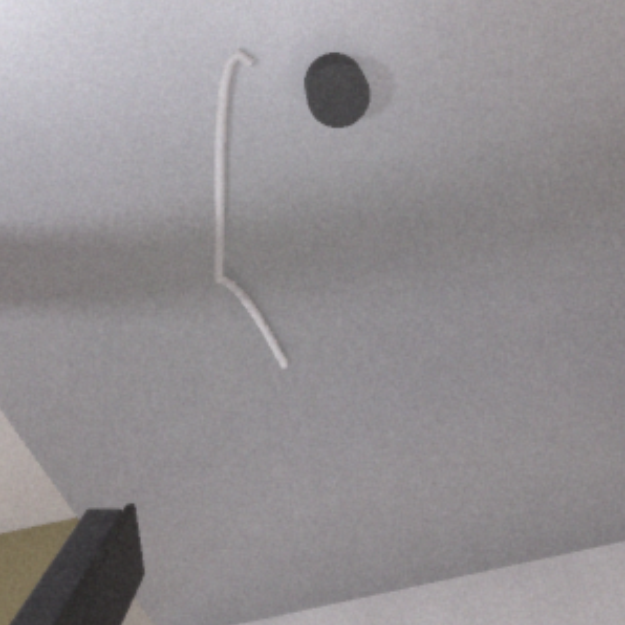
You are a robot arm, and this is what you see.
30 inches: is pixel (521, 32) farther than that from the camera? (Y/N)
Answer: N
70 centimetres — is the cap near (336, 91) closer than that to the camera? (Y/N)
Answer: Y
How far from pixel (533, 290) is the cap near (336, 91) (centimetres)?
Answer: 22.9 centimetres
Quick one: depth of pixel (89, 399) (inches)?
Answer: 19.5 inches
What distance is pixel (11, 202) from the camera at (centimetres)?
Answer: 39.5 centimetres
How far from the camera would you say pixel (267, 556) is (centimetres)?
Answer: 63.5 centimetres
